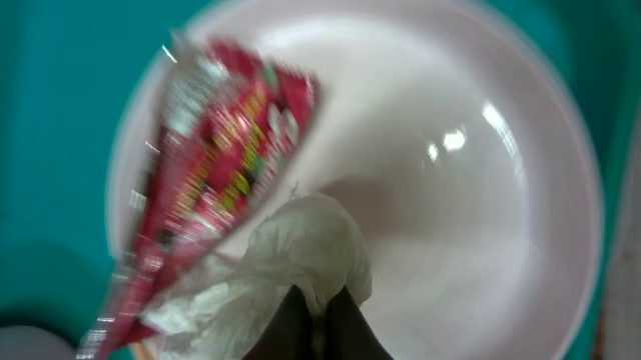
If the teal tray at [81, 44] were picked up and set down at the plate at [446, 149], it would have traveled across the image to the right.
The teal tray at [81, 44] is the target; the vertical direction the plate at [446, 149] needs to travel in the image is up.
